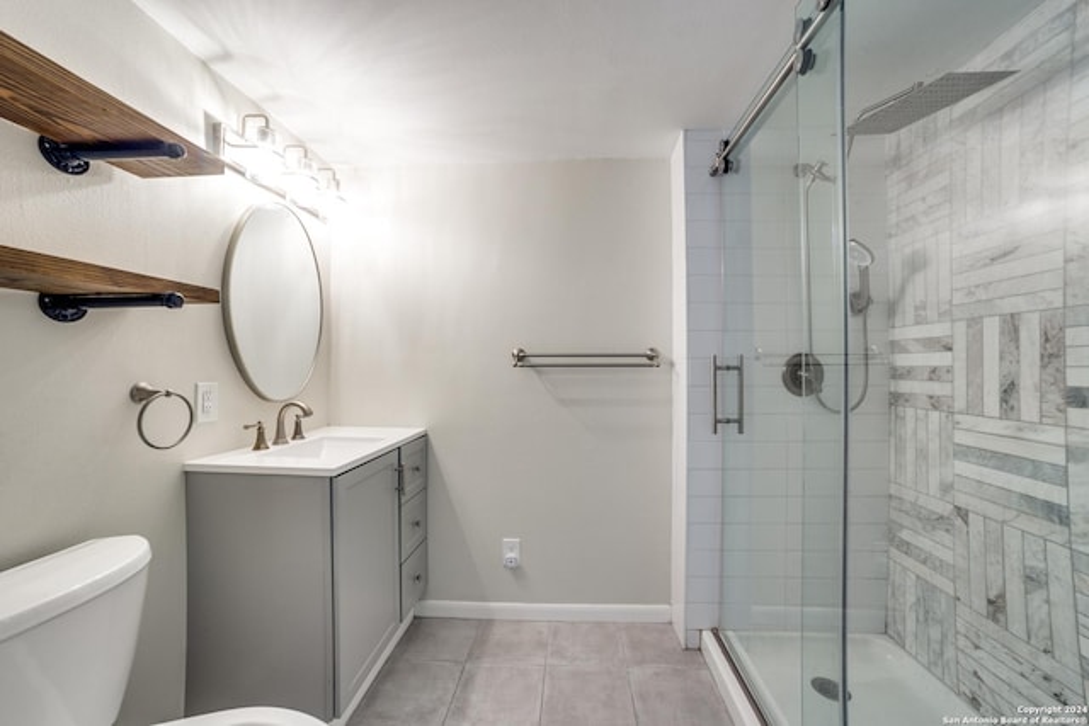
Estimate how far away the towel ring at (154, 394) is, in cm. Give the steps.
Edge pixels: (162, 389), (162, 450)
Physical size ≈ 16.3 cm
Apparent size = 450 - 389 = 61 px
Focal length ≈ 470 px
Depth = focal length * physical size / apparent size = 470 * 16.3 / 61 = 125.6 cm
